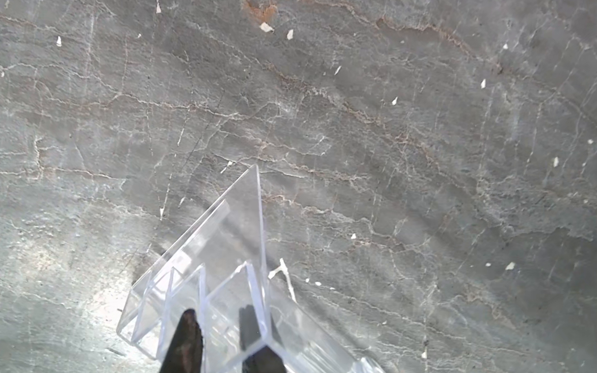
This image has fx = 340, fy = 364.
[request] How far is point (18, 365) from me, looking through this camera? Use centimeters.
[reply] 17.6
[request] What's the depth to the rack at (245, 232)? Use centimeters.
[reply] 20.2
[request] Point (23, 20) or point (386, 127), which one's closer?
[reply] point (23, 20)
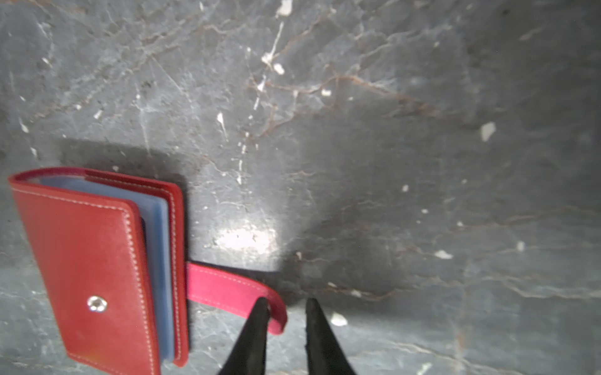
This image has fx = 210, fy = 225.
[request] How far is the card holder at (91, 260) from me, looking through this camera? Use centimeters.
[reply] 9.3
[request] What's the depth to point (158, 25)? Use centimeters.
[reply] 9.1
